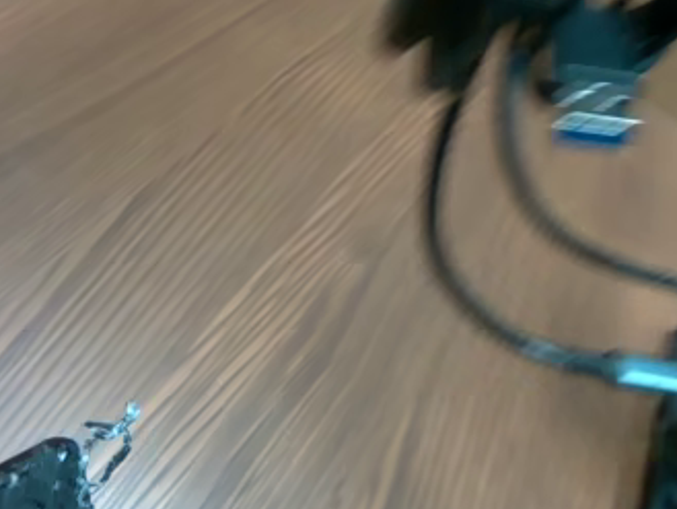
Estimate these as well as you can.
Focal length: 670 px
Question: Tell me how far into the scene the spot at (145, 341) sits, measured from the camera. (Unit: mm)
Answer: 503 millimetres

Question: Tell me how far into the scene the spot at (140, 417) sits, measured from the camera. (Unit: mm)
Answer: 471 millimetres

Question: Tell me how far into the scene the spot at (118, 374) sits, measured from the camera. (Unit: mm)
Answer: 484 millimetres

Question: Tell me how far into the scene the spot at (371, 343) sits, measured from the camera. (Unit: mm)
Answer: 552 millimetres

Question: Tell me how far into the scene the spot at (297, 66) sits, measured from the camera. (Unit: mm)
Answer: 735 millimetres

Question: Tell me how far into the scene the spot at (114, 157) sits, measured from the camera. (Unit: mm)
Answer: 594 millimetres

